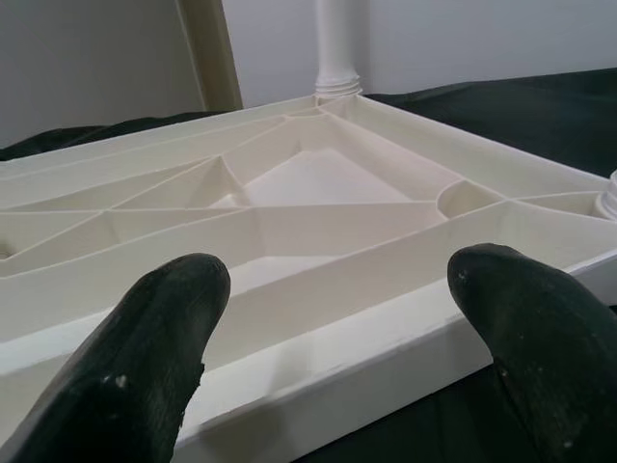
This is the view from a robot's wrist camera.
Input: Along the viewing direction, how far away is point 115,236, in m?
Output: Roughly 0.240m.
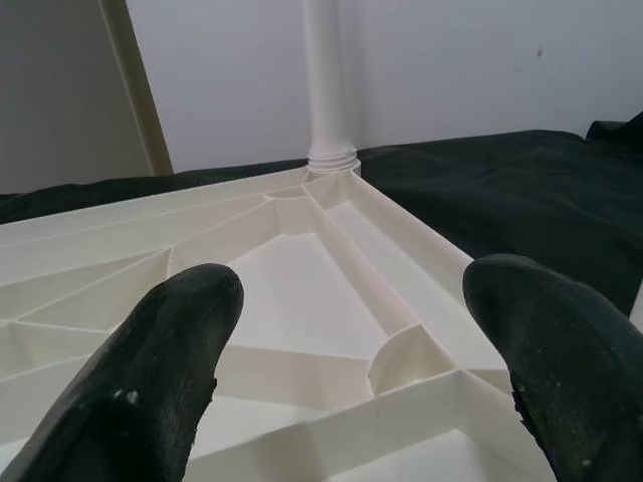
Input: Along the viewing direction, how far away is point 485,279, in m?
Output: Roughly 0.091m.
